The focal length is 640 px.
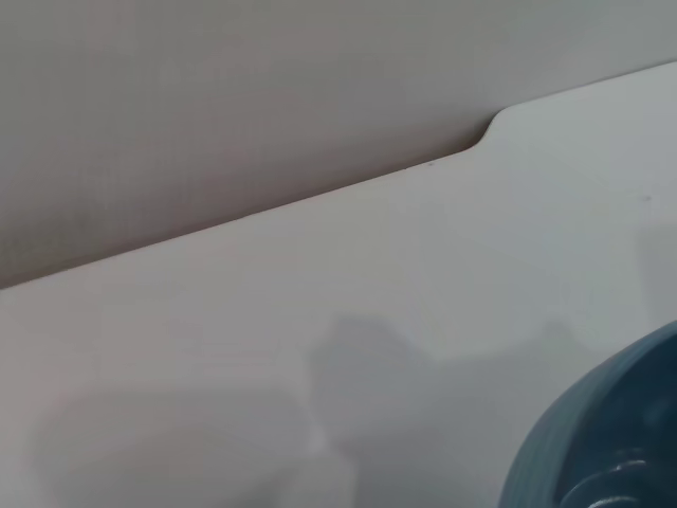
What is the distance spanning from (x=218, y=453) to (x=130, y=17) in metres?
0.169

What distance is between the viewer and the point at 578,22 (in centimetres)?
39.3

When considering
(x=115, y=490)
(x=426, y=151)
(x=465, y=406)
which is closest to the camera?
(x=115, y=490)

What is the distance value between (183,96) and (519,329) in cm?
19.4

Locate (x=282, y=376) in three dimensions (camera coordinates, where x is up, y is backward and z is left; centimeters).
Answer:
(-5.2, -28.1, 2.1)

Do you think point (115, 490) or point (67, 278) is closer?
point (115, 490)

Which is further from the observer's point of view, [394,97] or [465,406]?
[394,97]

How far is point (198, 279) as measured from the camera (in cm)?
30.3

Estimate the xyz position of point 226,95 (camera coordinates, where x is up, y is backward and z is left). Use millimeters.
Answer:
(73, -292, 47)

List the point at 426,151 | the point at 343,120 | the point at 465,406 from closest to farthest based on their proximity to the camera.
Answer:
the point at 465,406
the point at 343,120
the point at 426,151

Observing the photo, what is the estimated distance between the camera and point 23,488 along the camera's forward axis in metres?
0.234

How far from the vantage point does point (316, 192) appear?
38.4cm

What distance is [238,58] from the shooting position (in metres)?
0.279

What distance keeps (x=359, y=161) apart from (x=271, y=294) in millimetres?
117

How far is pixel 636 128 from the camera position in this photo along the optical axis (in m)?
0.444

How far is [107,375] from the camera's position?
0.266m

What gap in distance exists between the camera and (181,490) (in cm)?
24.4

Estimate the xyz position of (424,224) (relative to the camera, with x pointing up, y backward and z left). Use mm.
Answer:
(18, -352, -51)

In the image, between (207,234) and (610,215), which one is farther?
(610,215)

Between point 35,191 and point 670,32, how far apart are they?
431mm

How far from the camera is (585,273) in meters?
0.353

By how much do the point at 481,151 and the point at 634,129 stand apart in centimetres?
12.3

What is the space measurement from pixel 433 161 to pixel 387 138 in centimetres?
3.1
